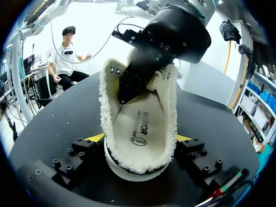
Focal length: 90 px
Please report the distance between the lens and the insole at [139, 126].
A: 0.058 m B: 0.030 m C: 0.111 m D: 0.212 m
C
How much more remote from the camera is the point at [84, 37] than the point at [125, 74]?
A: 0.950 m B: 0.449 m
A
How much is the distance from the insole at [139, 126] to the point at [196, 96]?
A: 0.310 m B: 0.545 m
A
Find the depth of the point at [96, 138].
A: 0.025 m B: 0.056 m C: 0.037 m D: 0.085 m
D
How far from the camera would you say the point at [196, 96] is?
A: 0.098 m B: 0.175 m C: 0.311 m D: 0.055 m
C
What is the direct line distance between the point at [107, 45] and the point at [84, 37]?
A: 1.101 m B: 0.537 m
B
